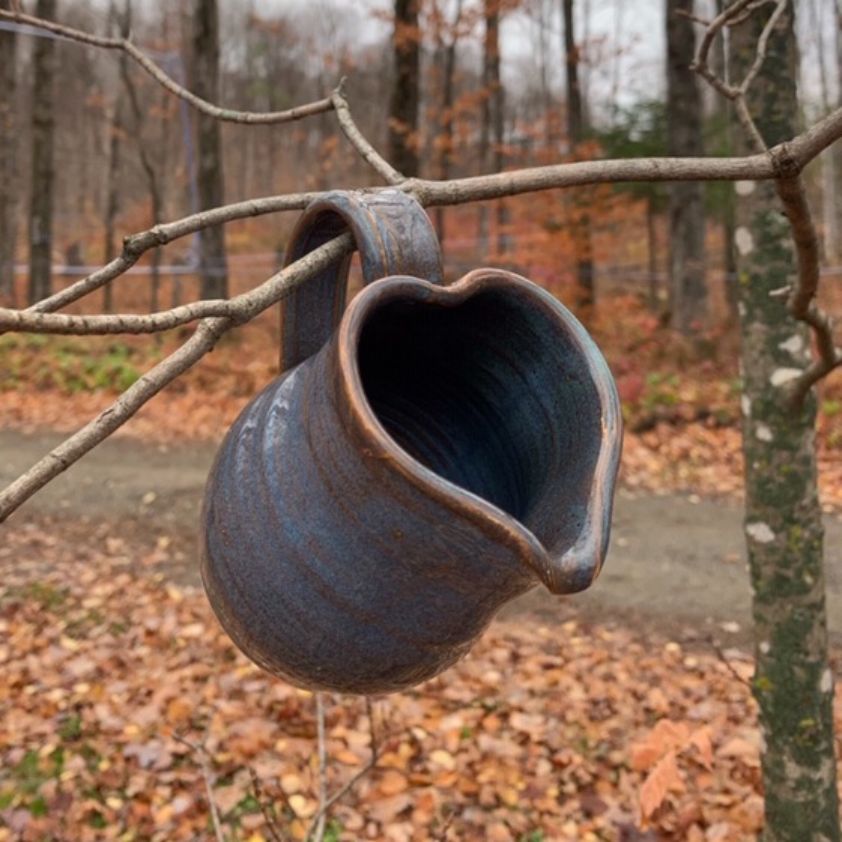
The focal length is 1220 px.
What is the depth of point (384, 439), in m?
0.45
